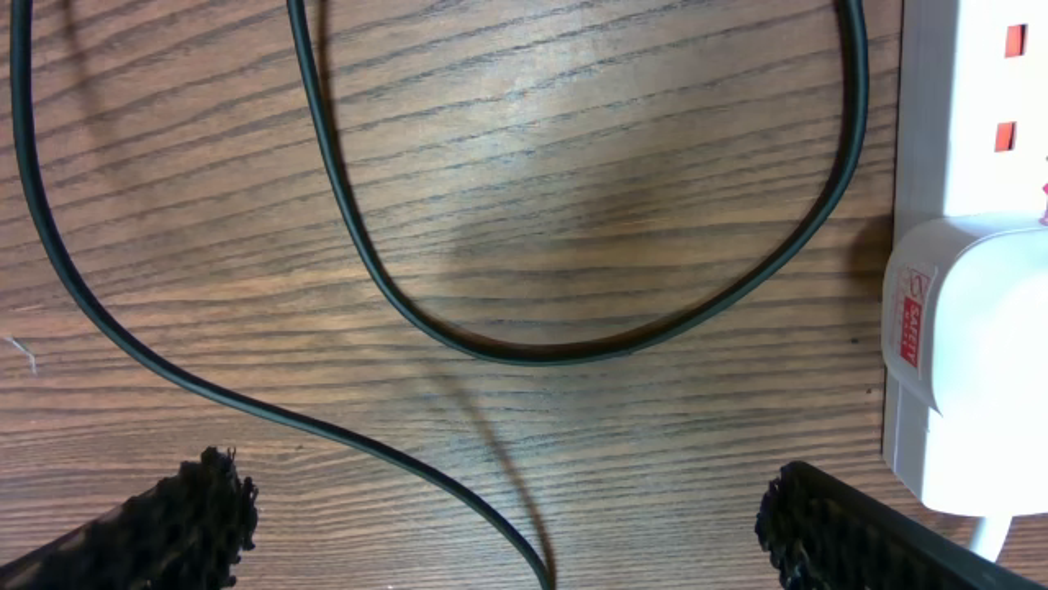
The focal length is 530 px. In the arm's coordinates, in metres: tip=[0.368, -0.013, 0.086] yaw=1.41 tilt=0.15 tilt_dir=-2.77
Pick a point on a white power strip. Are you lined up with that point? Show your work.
White power strip: pixel (973, 97)
Spot straight below the gripper: (541, 314)
Error right in the picture ~ 0.106 m
Error up in the picture ~ 0.069 m
Picture right, in the arm's axes = (cos(yaw), sin(yaw)) = (cos(1.41), sin(1.41)) = (0.160, 0.987)
Picture up, in the arm's axes = (-sin(yaw), cos(yaw)) = (-0.987, 0.160)
Move = error right * picture right + error up * picture up = 0.106 * (0.160, 0.987) + 0.069 * (-0.987, 0.160) = (-0.051, 0.116) m
New position = tip + move = (0.368, -0.013) + (-0.051, 0.116) = (0.317, 0.103) m
Length of the move = sqrt((-0.051)**2 + 0.116**2) = 0.127 m
Lined up (within 0.02 m)? 0.127 >= 0.02, so no
